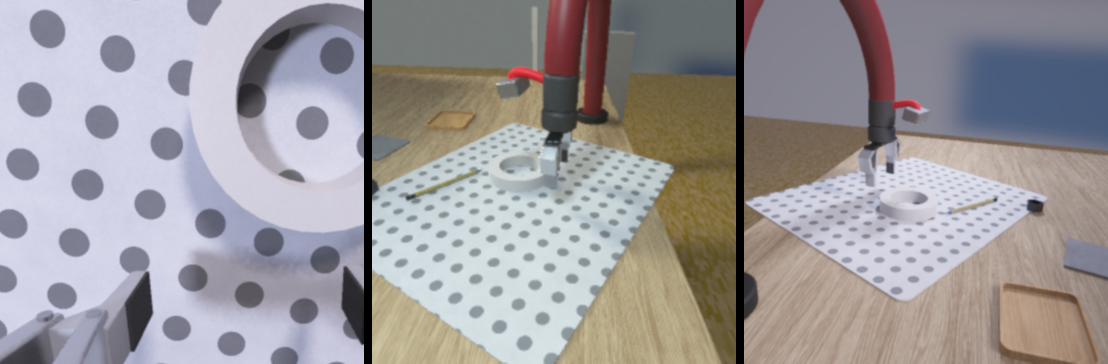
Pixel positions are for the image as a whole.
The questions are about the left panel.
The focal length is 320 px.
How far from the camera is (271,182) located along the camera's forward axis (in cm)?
13.9

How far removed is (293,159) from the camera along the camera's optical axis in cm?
15.8

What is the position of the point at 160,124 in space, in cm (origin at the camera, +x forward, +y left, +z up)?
(16.9, 0.9, 2.8)

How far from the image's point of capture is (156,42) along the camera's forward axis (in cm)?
16.4

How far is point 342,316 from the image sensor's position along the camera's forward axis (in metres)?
0.165

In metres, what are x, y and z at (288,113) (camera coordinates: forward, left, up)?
(0.156, -0.053, 0.034)

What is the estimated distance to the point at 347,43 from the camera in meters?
0.145

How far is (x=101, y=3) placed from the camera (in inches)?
6.54

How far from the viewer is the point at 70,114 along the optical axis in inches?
6.98

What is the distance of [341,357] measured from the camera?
16.9cm

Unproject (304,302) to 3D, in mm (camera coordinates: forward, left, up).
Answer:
(168, -69, -68)

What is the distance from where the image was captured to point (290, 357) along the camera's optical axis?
0.175m
